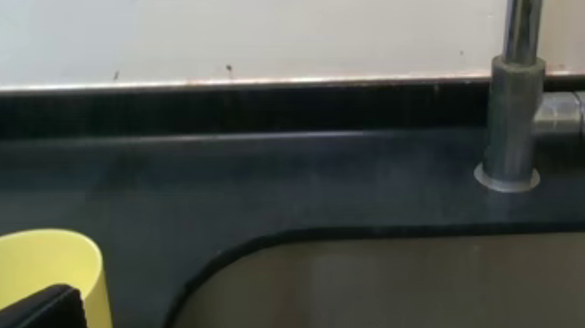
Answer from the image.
The yellow cup doesn't move. Which direction in the frame, up or down, does the tap have to travel to reach it? Down.
Pretend the robot grabs the yellow cup and brings it to the tap. Does the gripper carry it left or right in the frame? Right.
